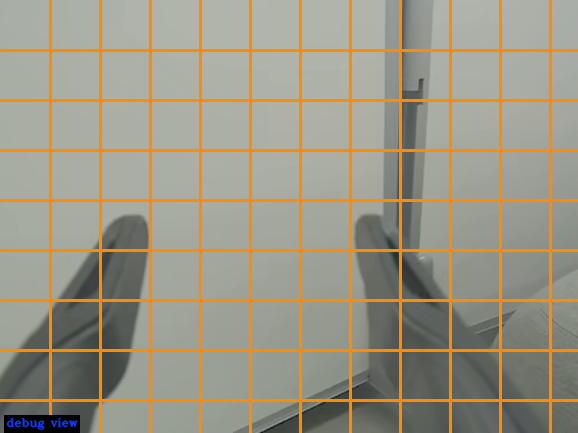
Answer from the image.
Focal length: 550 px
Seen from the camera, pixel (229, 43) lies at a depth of 0.57m.
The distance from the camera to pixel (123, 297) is 0.09m.
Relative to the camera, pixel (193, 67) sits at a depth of 0.55m.
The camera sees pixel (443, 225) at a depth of 0.83m.
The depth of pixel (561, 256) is 1.02m.
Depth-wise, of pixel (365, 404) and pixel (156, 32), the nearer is pixel (156, 32).
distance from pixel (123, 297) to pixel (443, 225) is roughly 0.78m
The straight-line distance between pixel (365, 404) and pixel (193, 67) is 0.61m.
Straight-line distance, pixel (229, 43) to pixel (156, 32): 0.08m.
